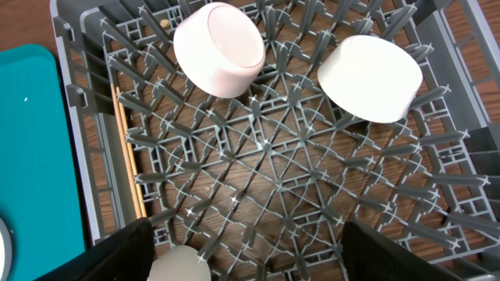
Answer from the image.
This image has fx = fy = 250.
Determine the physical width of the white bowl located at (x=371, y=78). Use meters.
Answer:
About 0.10 m.
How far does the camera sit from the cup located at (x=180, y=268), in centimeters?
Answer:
About 29 cm.
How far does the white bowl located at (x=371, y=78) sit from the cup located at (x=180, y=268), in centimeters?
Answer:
About 30 cm.
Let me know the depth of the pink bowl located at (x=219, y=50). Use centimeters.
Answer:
About 28 cm.
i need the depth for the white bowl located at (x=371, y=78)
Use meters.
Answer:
About 0.27 m.
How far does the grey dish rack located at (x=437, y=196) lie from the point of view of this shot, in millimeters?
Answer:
About 265 mm.
